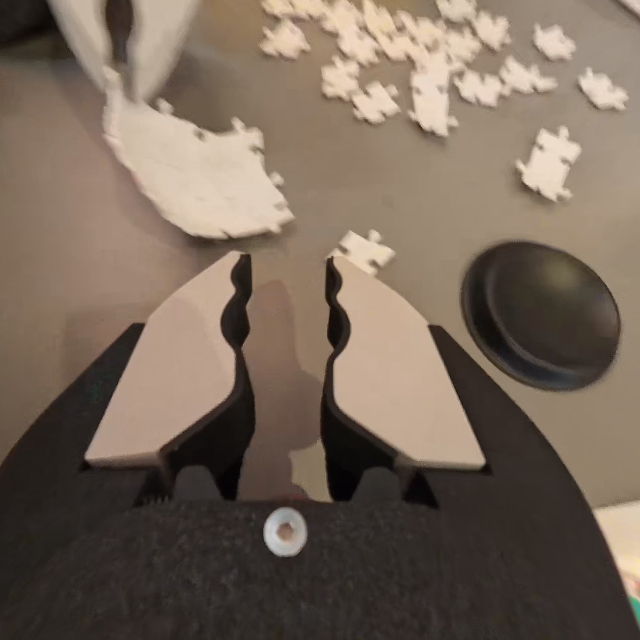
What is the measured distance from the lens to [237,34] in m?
0.251

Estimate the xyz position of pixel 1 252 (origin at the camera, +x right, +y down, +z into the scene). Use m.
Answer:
(-0.178, -0.038, 0.179)

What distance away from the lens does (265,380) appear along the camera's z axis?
0.604ft

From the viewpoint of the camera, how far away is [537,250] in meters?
0.216

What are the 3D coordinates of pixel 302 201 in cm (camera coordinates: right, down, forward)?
(-1.2, -7.6, 21.7)

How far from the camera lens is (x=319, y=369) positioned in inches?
7.48

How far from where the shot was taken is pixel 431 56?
0.877 ft

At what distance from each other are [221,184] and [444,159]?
0.154m

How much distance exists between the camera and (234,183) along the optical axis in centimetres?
20.3

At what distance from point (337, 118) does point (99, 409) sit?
24.4 cm

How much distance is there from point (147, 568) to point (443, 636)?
1.44 inches

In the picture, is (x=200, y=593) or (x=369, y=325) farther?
(x=369, y=325)

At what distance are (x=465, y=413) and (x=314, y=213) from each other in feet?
0.551

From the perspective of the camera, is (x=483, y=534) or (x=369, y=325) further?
(x=369, y=325)

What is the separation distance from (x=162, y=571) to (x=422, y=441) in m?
0.046

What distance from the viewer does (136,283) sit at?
18.7 cm

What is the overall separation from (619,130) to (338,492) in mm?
326

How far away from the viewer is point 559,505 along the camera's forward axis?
63mm

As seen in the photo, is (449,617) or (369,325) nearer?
(449,617)

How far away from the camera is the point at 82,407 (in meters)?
0.068

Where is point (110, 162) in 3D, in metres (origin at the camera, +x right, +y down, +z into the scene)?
(-0.133, -0.100, 0.204)
